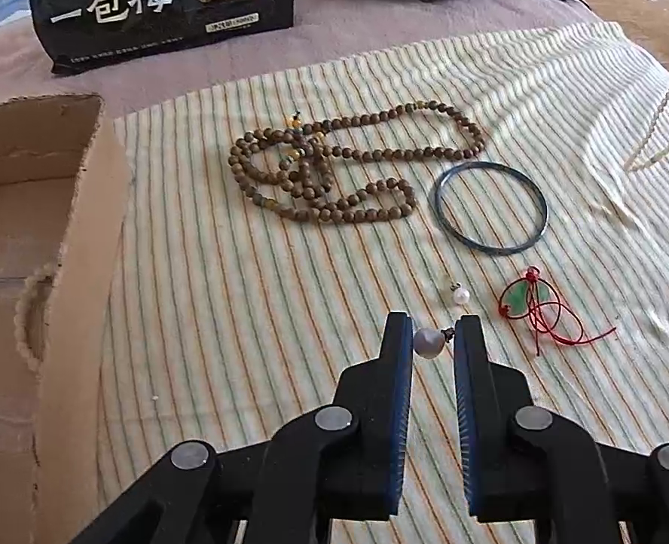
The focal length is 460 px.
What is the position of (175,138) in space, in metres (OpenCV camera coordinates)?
(-0.109, -0.085, 0.291)

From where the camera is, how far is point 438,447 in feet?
0.638

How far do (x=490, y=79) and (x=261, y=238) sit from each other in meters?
0.218

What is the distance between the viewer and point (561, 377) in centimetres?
20.9

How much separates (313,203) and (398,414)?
194 mm

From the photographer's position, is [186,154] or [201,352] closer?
[201,352]

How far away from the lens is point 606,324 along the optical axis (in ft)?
0.729

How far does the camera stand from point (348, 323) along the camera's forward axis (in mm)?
226

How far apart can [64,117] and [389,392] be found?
25.0cm

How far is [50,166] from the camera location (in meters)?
0.260

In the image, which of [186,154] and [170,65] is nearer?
[186,154]

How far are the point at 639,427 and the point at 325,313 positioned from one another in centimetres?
17.1

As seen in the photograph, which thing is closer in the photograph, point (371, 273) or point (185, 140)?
point (371, 273)

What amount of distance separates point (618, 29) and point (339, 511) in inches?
21.03

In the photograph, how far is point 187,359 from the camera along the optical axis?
0.214m

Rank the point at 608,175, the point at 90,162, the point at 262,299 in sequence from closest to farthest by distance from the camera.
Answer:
the point at 90,162, the point at 262,299, the point at 608,175

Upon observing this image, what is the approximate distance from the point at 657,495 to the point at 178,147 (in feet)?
0.989

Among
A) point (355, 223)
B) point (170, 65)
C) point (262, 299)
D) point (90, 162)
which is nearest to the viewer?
point (90, 162)

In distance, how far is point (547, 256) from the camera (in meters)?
0.245

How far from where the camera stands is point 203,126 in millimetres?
296

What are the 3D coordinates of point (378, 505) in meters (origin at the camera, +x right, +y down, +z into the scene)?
(0.005, 0.037, 0.067)

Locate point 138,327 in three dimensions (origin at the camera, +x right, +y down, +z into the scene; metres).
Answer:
(-0.101, 0.030, 0.222)

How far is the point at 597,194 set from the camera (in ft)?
0.881
